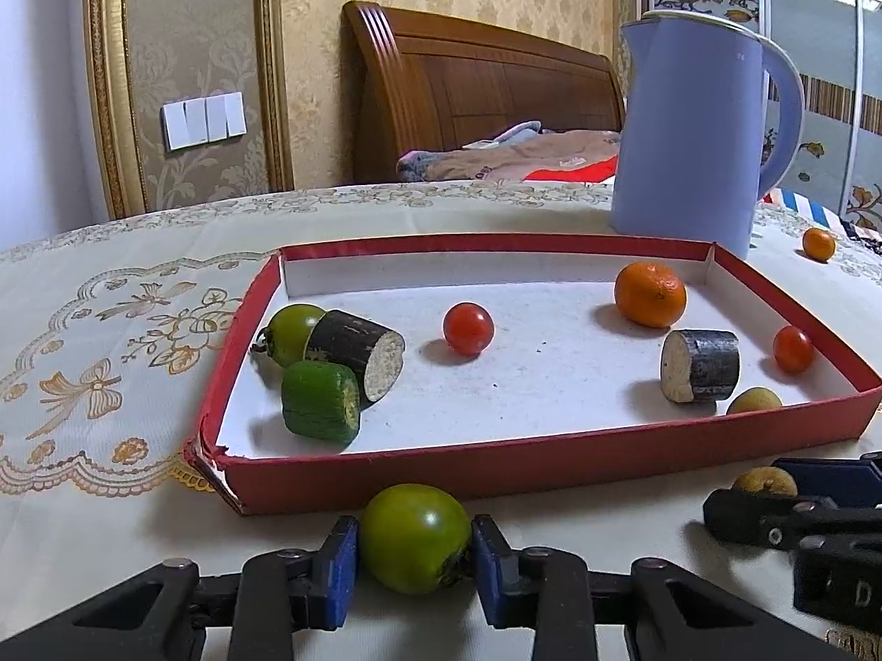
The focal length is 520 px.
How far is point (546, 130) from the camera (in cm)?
163.9
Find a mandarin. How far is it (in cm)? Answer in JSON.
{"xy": [650, 293], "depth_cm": 27.6}
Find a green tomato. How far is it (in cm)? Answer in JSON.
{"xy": [294, 335], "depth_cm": 23.6}
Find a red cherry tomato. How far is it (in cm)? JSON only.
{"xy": [469, 329], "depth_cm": 25.9}
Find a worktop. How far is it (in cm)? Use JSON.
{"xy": [71, 331], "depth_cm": 31.5}
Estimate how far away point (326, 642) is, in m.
0.141
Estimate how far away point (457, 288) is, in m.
0.332
